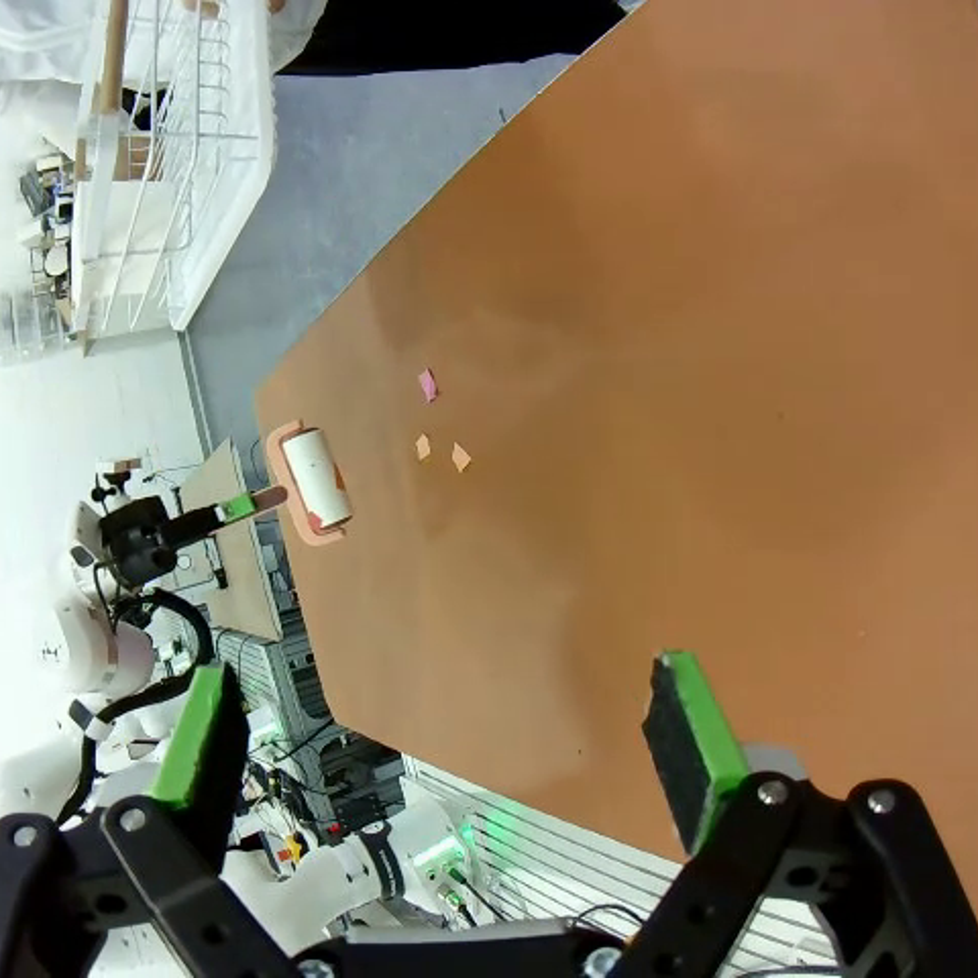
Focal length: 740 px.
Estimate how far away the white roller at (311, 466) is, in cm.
80.2
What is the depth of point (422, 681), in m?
0.900
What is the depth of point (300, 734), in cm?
203.2
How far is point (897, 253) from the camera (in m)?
0.305
